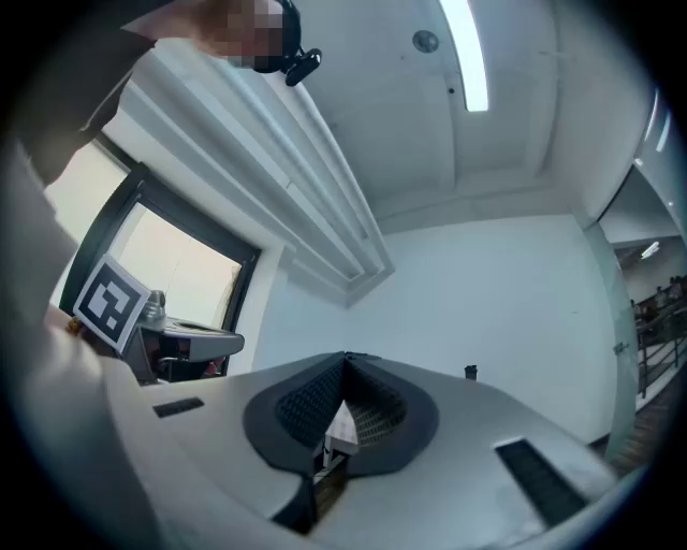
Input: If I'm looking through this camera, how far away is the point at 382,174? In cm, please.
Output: 211.8
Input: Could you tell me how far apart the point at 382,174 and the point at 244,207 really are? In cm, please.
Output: 202.5
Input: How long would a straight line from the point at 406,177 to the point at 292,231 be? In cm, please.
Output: 193.8
